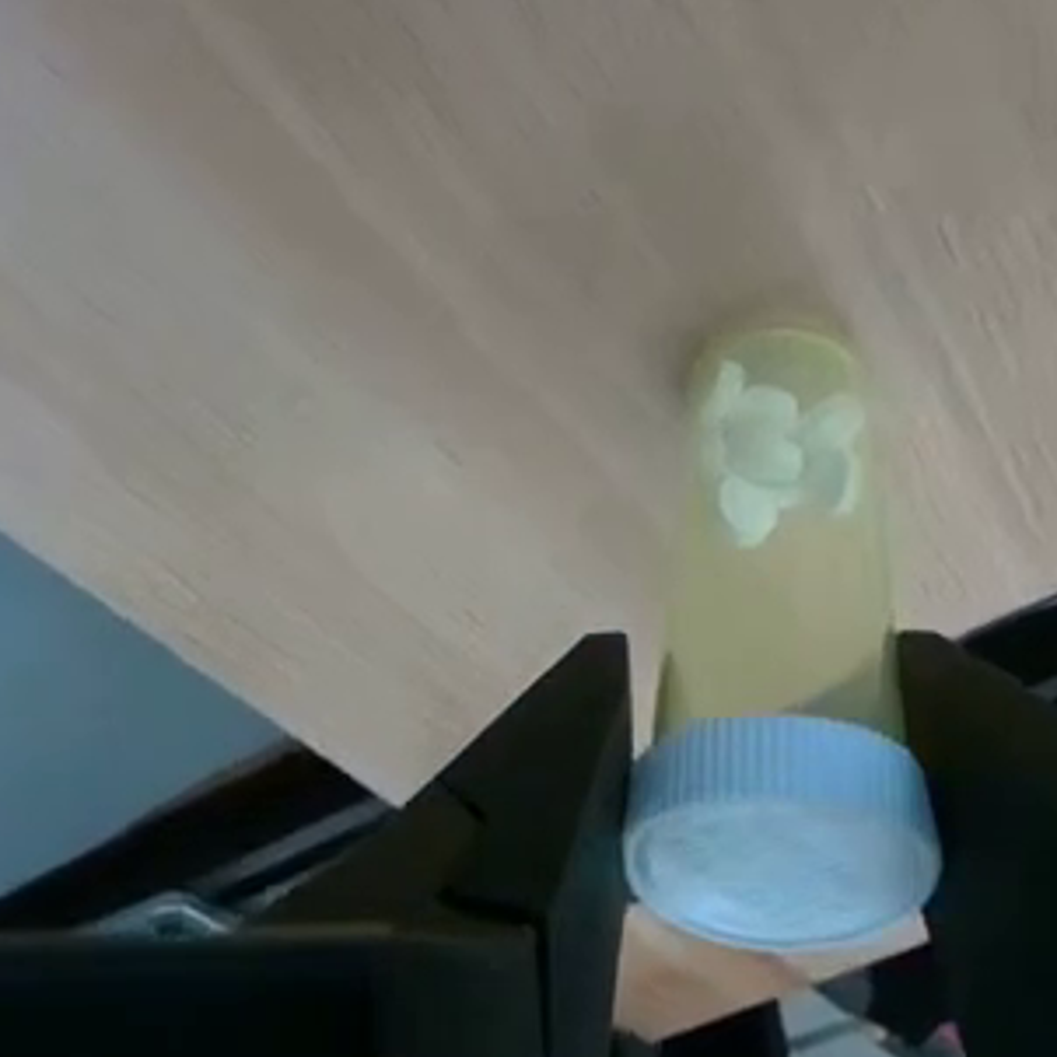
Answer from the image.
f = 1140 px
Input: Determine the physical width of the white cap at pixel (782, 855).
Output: 0.02 m.
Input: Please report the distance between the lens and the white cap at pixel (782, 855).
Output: 0.09 m.
